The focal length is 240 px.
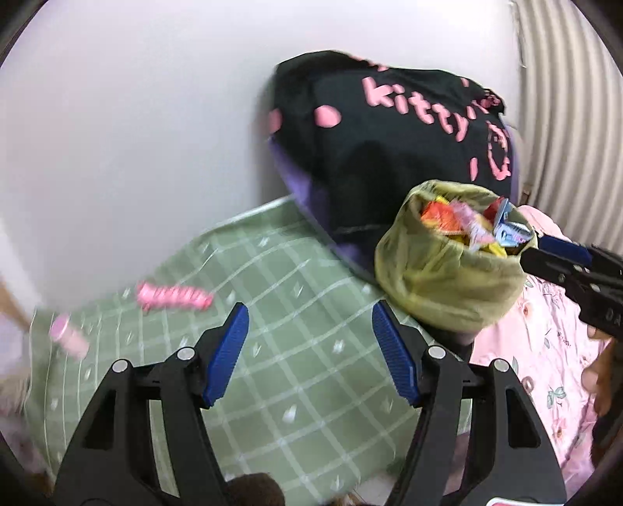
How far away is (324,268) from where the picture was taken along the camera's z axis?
1.107 ft

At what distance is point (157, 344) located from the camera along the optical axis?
0.277 m

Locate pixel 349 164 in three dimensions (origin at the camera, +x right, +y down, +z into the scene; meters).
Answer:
(0.059, -0.120, 0.321)

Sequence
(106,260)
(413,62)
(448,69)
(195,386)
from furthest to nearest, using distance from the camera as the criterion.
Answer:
(448,69) > (413,62) > (106,260) > (195,386)

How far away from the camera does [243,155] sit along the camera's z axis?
359 millimetres

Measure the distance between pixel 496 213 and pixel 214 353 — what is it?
1.307 feet

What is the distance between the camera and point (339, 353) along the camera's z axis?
0.273 metres

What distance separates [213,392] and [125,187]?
1.159 feet

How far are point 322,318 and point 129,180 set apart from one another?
349 mm

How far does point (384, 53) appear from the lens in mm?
367

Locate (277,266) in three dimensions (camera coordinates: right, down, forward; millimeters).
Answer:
(-44, 24, 340)

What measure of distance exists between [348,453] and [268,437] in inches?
3.27

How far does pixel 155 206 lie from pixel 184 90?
0.605 ft

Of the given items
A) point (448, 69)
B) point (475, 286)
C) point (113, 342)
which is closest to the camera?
point (475, 286)

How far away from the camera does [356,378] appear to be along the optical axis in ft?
0.801

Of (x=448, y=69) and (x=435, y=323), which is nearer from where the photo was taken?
(x=435, y=323)

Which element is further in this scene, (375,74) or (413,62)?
(413,62)

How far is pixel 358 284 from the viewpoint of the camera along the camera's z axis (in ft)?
1.094

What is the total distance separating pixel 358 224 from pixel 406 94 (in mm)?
267

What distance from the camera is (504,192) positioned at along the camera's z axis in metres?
0.640

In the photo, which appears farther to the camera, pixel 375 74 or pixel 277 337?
pixel 375 74

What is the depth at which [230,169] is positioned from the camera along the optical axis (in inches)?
14.14

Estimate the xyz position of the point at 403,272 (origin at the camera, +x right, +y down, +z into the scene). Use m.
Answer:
(0.128, 0.031, 0.303)
